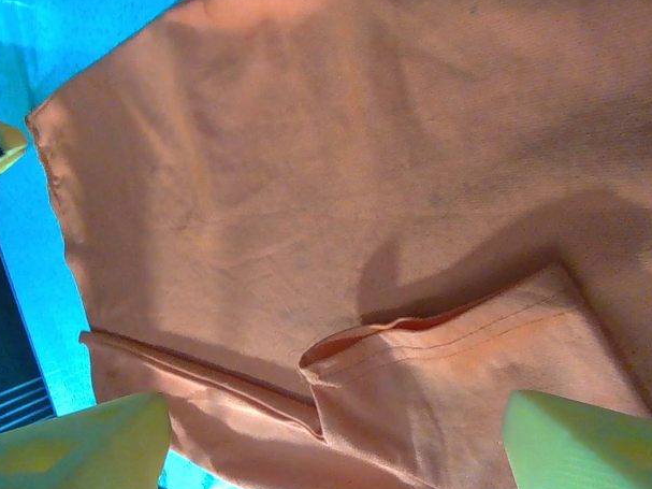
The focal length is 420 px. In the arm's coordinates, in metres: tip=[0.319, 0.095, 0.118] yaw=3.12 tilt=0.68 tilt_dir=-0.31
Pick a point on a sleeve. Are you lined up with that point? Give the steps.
Sleeve: at (457, 360)
Where the gripper would land, going straight down: (494, 281)
Offset right in the image: about -0.014 m
Offset up in the image: about -0.041 m
Image right, in the arm's axes = (cos(yaw), sin(yaw)) = (cos(3.12), sin(3.12)) = (-1.000, 0.022)
Image up, in the arm's axes = (-sin(yaw), cos(yaw)) = (-0.022, -1.000)
Move = offset right * image right + offset up * image up = -0.014 * (-1.000, 0.022) + (-0.041) * (-0.022, -1.000) = (0.015, 0.041) m
Goal = tip + move = (0.319, 0.095) + (0.015, 0.041) = (0.334, 0.136) m
Length of the move = sqrt(0.015^2 + 0.041^2) = 0.044 m
Lined up (within 0.02 m)? 0.044 >= 0.02, so no
